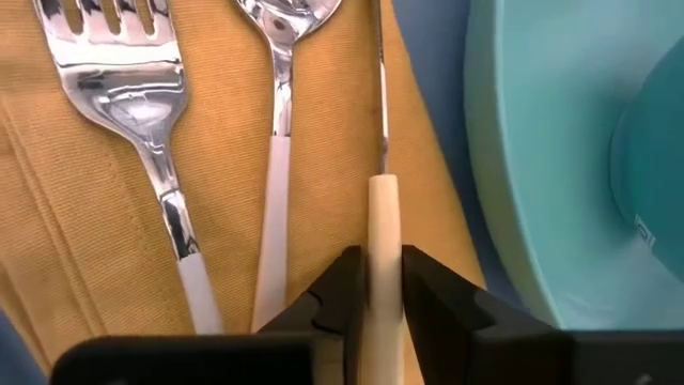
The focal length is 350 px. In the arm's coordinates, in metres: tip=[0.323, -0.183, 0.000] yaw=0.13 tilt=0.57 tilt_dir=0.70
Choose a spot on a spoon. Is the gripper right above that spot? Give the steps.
Spoon: pixel (280, 128)
Going straight down, the gripper lands at: (376, 256)
Error right in the image ≈ -0.030 m
Error up in the image ≈ 0.037 m
Image right, in the arm's axes = (cos(yaw), sin(yaw)) = (cos(0.13), sin(0.13)) = (0.992, 0.130)
Image up, in the arm's axes = (-sin(yaw), cos(yaw)) = (-0.130, 0.992)
Move = error right × image right + error up × image up = -0.030 × (0.992, 0.130) + 0.037 × (-0.130, 0.992) = (-0.035, 0.033) m
Target = tip + move = (0.323, -0.183) + (-0.035, 0.033) = (0.288, -0.150) m
Distance to move = √((-0.035)² + 0.033²) = 0.048 m
Lined up (within 0.02 m)? 0.048 ≥ 0.02, so no
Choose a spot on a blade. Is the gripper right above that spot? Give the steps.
Blade: pixel (381, 75)
Going straight down, the gripper lands at: (376, 256)
Error right in the image ≈ 0.002 m
Error up in the image ≈ 0.056 m
Image right, in the arm's axes = (cos(yaw), sin(yaw)) = (cos(0.13), sin(0.13)) = (0.992, 0.130)
Image up, in the arm's axes = (-sin(yaw), cos(yaw)) = (-0.130, 0.992)
Move = error right × image right + error up × image up = 0.002 × (0.992, 0.130) + 0.056 × (-0.130, 0.992) = (-0.005, 0.056) m
Target = tip + move = (0.323, -0.183) + (-0.005, 0.056) = (0.318, -0.127) m
Distance to move = √((-0.005)² + 0.056²) = 0.056 m
Lined up (within 0.02 m)? 0.056 ≥ 0.02, so no
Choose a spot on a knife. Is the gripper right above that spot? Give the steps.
Knife: pixel (382, 160)
Going straight down, the gripper lands at: (376, 256)
Error right in the image ≈ -0.001 m
Error up in the image ≈ 0.029 m
Image right, in the arm's axes = (cos(yaw), sin(yaw)) = (cos(0.13), sin(0.13)) = (0.992, 0.130)
Image up, in the arm's axes = (-sin(yaw), cos(yaw)) = (-0.130, 0.992)
Move = error right × image right + error up × image up = -0.001 × (0.992, 0.130) + 0.029 × (-0.130, 0.992) = (-0.005, 0.029) m
Target = tip + move = (0.323, -0.183) + (-0.005, 0.029) = (0.318, -0.154) m
Distance to move = √((-0.005)² + 0.029²) = 0.029 m
Lined up (within 0.02 m)? 0.029 ≥ 0.02, so no
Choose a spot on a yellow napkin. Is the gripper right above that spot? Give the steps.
Yellow napkin: pixel (86, 245)
Going straight down, the gripper lands at: (376, 256)
Error right in the image ≈ -0.074 m
Error up in the image ≈ 0.010 m
Image right, in the arm's axes = (cos(yaw), sin(yaw)) = (cos(0.13), sin(0.13)) = (0.992, 0.130)
Image up, in the arm's axes = (-sin(yaw), cos(yaw)) = (-0.130, 0.992)
Move = error right × image right + error up × image up = -0.074 × (0.992, 0.130) + 0.010 × (-0.130, 0.992) = (-0.075, 0.000) m
Target = tip + move = (0.323, -0.183) + (-0.075, 0.000) = (0.248, -0.183) m
Distance to move = √((-0.075)² + 0.000²) = 0.075 m
Lined up (within 0.02 m)? 0.075 ≥ 0.02, so no
